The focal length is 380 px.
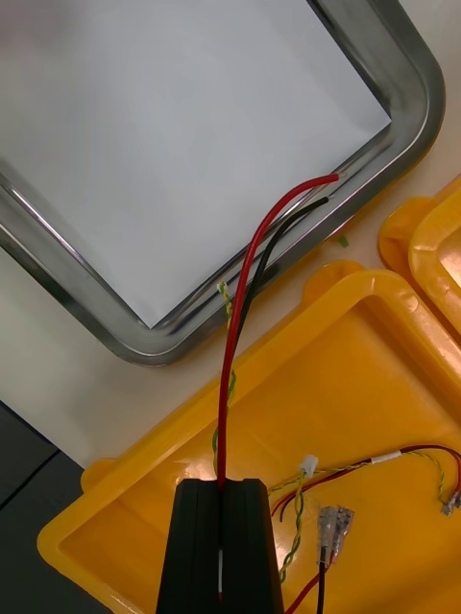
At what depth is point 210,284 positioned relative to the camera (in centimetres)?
26.7

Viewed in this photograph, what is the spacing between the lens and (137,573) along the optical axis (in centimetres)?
29.6

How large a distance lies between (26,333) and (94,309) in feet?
0.27

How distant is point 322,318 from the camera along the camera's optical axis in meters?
0.21

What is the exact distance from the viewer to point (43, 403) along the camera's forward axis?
31.0 centimetres

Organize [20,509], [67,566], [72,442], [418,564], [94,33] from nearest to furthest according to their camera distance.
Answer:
[94,33], [67,566], [72,442], [418,564], [20,509]

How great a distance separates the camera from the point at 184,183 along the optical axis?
249 millimetres

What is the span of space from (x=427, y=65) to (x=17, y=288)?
296mm

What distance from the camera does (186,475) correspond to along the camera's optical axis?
32.0 centimetres

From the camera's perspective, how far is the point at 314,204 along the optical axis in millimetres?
237

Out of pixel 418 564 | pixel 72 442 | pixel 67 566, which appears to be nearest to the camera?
pixel 67 566

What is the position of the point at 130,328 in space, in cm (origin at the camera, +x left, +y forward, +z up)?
(6.4, 26.4, -1.5)

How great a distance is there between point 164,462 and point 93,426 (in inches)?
2.63

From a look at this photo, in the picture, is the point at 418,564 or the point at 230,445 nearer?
the point at 230,445

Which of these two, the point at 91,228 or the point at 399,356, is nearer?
the point at 91,228

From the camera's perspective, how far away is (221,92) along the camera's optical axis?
0.760 ft

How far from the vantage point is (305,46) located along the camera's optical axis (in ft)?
0.73

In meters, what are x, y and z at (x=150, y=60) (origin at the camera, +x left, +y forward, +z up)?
(0.044, 0.228, 0.150)

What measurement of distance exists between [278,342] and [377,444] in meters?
0.16

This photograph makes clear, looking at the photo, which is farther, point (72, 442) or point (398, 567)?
point (398, 567)

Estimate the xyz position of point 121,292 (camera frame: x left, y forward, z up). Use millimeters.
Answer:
(72, 272, 10)

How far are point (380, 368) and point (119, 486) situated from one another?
20.3 centimetres

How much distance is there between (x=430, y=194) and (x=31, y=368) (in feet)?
1.05
